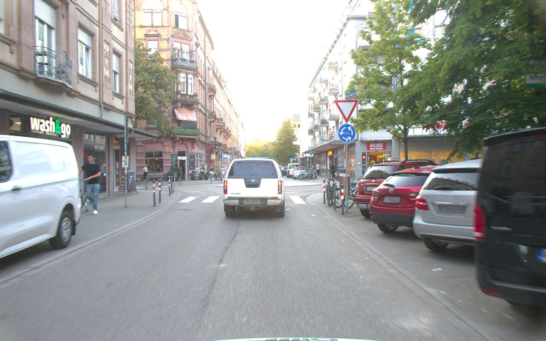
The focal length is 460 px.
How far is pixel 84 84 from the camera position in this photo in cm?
1956

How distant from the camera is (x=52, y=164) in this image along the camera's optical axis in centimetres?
807

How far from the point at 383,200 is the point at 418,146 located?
31.9 meters

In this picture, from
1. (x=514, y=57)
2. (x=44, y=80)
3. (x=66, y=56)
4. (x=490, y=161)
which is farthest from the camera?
(x=66, y=56)

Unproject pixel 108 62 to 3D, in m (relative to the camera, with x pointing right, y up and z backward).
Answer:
(-8.19, 4.85, -22.26)

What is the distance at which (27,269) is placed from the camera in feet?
22.2

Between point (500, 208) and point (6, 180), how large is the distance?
20.9ft

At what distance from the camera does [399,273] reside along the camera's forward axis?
668cm

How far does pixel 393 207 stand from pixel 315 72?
6191cm

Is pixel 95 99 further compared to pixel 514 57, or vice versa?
pixel 95 99

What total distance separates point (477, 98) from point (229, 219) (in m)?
9.17

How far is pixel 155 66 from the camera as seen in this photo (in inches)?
1647

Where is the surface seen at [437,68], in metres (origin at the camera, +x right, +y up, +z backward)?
(5.29, 3.14, -15.18)

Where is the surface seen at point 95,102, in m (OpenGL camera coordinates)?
(-8.18, 2.79, -20.68)

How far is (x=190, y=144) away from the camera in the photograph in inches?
1966

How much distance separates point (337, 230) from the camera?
11.1 meters

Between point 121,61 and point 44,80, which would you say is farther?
point 121,61

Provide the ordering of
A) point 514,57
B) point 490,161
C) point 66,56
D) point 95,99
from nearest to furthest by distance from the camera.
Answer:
point 490,161 < point 514,57 < point 66,56 < point 95,99

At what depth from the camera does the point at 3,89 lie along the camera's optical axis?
11.1 meters

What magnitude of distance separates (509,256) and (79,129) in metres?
17.6

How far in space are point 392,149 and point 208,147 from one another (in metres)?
28.6

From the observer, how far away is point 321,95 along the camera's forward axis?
5877cm
